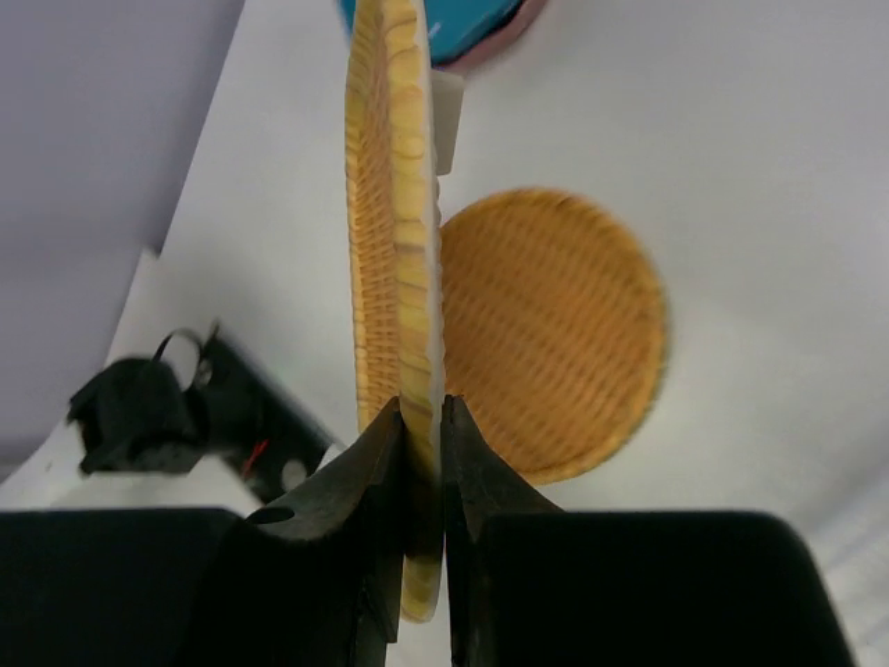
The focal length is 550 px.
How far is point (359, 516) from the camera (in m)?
0.072
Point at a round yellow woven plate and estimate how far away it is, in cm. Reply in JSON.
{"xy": [557, 316], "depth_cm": 32.8}
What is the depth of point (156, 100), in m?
0.579
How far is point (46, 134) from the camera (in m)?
0.528
